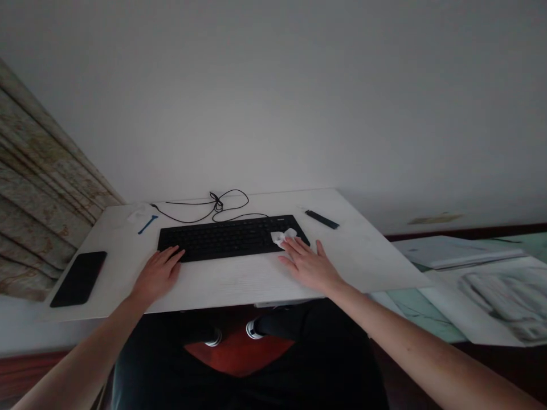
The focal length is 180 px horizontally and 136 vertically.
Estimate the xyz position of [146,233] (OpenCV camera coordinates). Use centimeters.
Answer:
(-39.2, 12.1, 47.6)

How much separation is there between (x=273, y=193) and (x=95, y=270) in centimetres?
65.1

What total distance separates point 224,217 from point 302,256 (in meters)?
0.274

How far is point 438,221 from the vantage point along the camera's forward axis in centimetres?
123.0

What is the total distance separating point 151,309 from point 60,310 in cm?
21.0

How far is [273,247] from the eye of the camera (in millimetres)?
493

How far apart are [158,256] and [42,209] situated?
0.301 meters

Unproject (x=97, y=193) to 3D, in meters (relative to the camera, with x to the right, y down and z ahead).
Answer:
(-0.582, -0.050, 0.466)

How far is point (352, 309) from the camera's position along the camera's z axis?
36.9cm

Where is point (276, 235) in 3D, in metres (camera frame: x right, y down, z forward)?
(0.003, 0.112, 0.508)

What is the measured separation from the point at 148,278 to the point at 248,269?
23.4cm

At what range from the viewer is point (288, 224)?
56.8cm

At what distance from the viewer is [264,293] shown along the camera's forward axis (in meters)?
0.414

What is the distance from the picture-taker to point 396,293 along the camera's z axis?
0.734 m

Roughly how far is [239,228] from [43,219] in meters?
0.479

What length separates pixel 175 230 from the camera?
0.483 meters

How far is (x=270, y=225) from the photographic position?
21.62 inches

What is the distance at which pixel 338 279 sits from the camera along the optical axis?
0.410m
